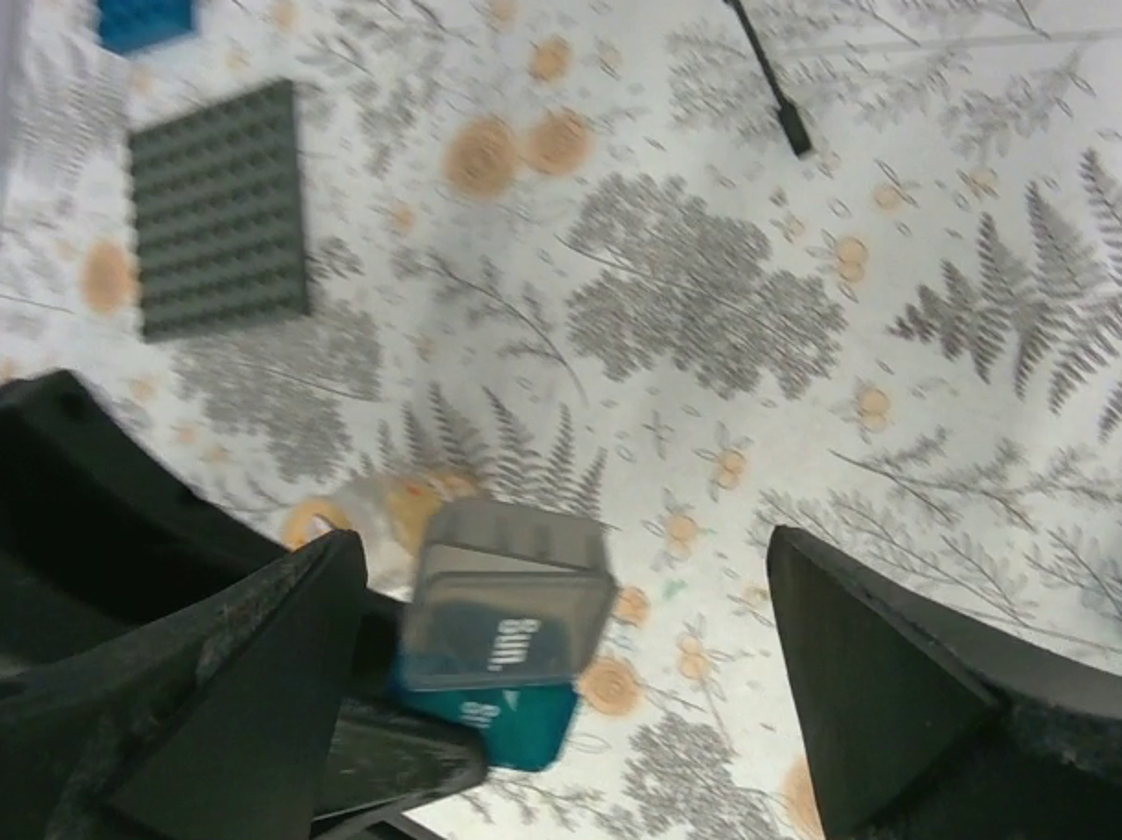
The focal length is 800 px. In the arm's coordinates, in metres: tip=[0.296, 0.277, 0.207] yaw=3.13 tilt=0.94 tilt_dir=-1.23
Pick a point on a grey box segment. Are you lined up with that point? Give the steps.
Grey box segment: pixel (504, 592)
Where the gripper would land if lowered straight down: (580, 543)
Gap right in the image: about -0.012 m
Gap up in the image: about -0.009 m
Image right, in the arm's axes = (cos(yaw), sin(yaw)) = (cos(3.13), sin(3.13)) = (-1.000, 0.012)
Image up, in the arm's axes = (-sin(yaw), cos(yaw)) = (-0.012, -1.000)
Move = gap right * image right + gap up * image up = -0.012 * (-1.000, 0.012) + (-0.009) * (-0.012, -1.000) = (0.012, 0.009) m
Target = tip + move = (0.296, 0.277) + (0.012, 0.009) = (0.308, 0.286) m
Length of the move = sqrt(0.012^2 + 0.009^2) = 0.015 m
Lined up (within 0.02 m)? 0.015 < 0.02, so yes
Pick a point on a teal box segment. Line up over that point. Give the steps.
Teal box segment: pixel (490, 719)
Where the gripper would land if lowered straight down: (580, 543)
Gap right in the image: about -0.022 m
Gap up in the image: about -0.039 m
Image right, in the arm's axes = (cos(yaw), sin(yaw)) = (cos(3.13), sin(3.13)) = (-1.000, 0.012)
Image up, in the arm's axes = (-sin(yaw), cos(yaw)) = (-0.012, -1.000)
Move = gap right * image right + gap up * image up = -0.022 * (-1.000, 0.012) + (-0.039) * (-0.012, -1.000) = (0.022, 0.039) m
Target = tip + move = (0.296, 0.277) + (0.022, 0.039) = (0.318, 0.316) m
Length of the move = sqrt(0.022^2 + 0.039^2) = 0.045 m
Lined up before the move (within 0.02 m)? 0.045 >= 0.02, so no
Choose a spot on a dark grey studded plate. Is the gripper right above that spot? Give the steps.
Dark grey studded plate: pixel (219, 228)
Where the gripper would land if lowered straight down: (580, 543)
Gap right in the image: about -0.306 m
Gap up in the image: about 0.142 m
Image right, in the arm's axes = (cos(yaw), sin(yaw)) = (cos(3.13), sin(3.13)) = (-1.000, 0.012)
Image up, in the arm's axes = (-sin(yaw), cos(yaw)) = (-0.012, -1.000)
Move = gap right * image right + gap up * image up = -0.306 * (-1.000, 0.012) + 0.142 * (-0.012, -1.000) = (0.304, -0.146) m
Target = tip + move = (0.296, 0.277) + (0.304, -0.146) = (0.600, 0.131) m
Length of the move = sqrt(0.304^2 + (-0.146)^2) = 0.337 m
Lined up (within 0.02 m)? 0.337 >= 0.02, so no
